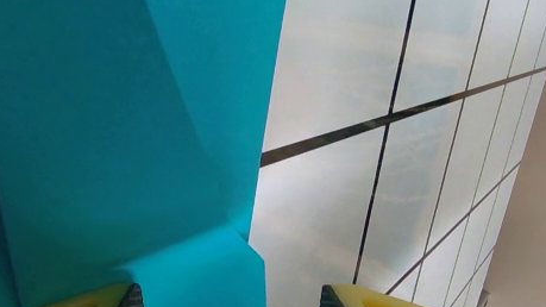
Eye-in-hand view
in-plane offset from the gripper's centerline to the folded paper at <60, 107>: 2.6 centimeters left / 4.5 centimeters up
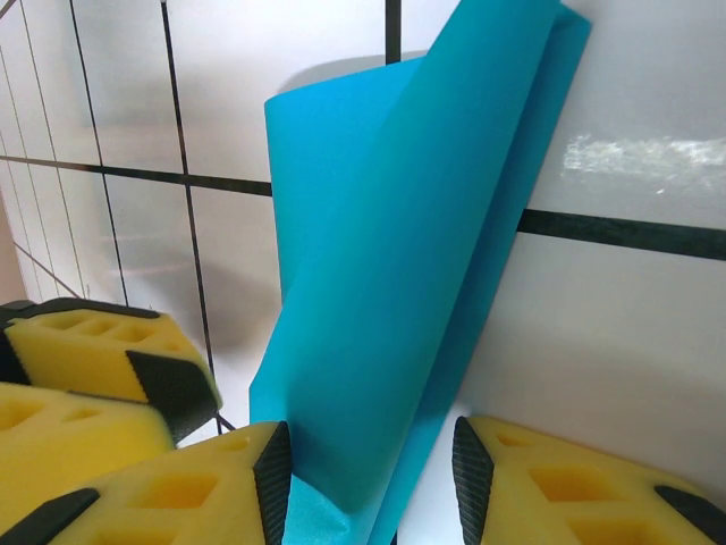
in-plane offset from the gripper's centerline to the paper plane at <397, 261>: 0.3 centimeters right / 4.3 centimeters up
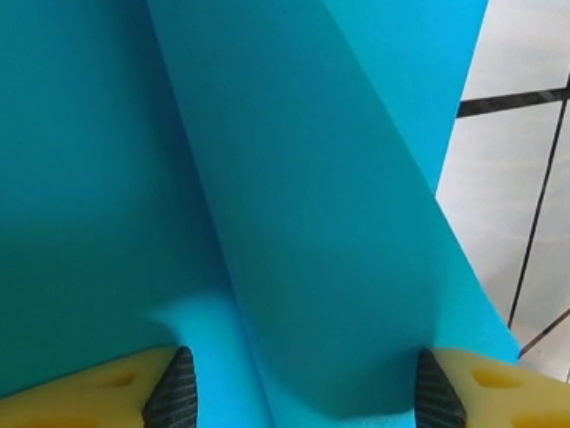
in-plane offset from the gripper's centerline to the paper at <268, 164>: 0.5 centimeters left / 3.7 centimeters up
